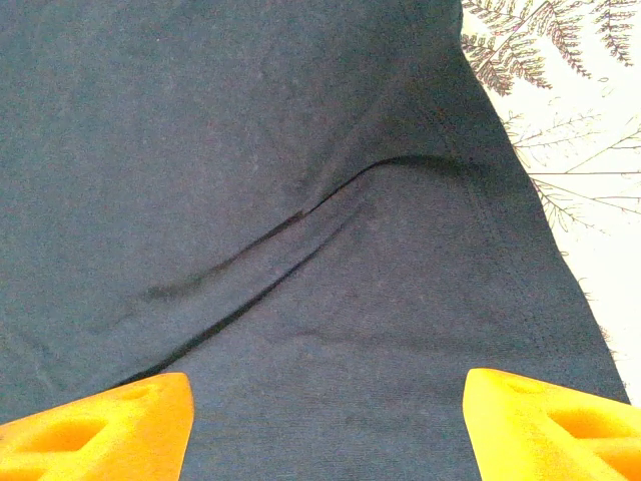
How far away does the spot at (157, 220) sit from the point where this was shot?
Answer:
roughly 25 cm
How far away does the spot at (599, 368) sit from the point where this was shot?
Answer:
roughly 14 cm
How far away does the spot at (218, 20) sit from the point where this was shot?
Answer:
roughly 23 cm
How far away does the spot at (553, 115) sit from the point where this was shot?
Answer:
roughly 15 cm
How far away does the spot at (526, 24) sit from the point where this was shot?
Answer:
roughly 16 cm
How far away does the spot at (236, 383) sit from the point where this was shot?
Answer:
roughly 22 cm
